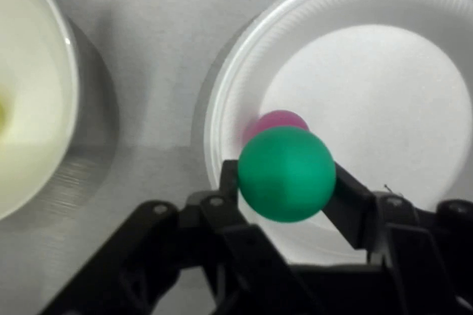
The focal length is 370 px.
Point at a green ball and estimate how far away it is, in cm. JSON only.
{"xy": [286, 175], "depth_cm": 14.6}
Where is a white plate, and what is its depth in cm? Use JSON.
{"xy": [378, 104], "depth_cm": 26.8}
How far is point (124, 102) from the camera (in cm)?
27.4
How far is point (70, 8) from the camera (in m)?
0.261
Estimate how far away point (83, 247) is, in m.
0.298
